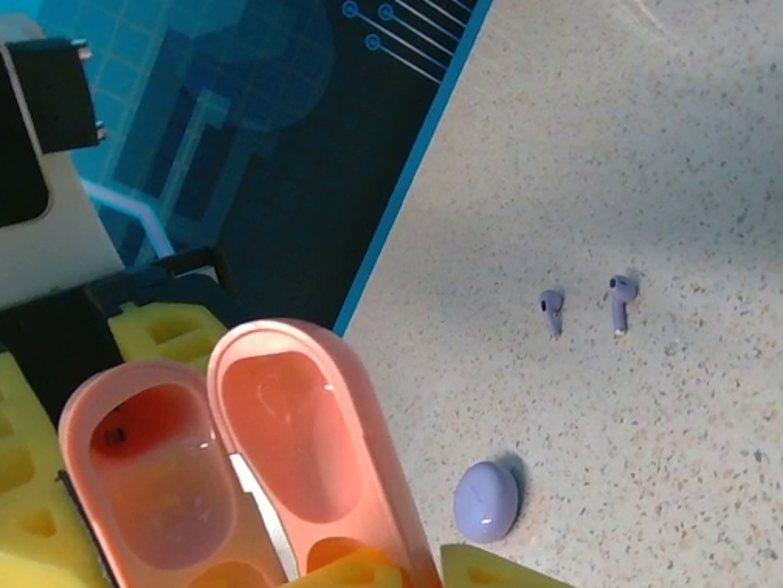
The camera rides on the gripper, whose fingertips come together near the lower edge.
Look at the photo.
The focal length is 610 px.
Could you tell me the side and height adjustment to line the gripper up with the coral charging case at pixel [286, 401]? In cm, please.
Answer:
Move 2.0 cm left and 2.6 cm up to align with the coral charging case at pixel [286, 401].
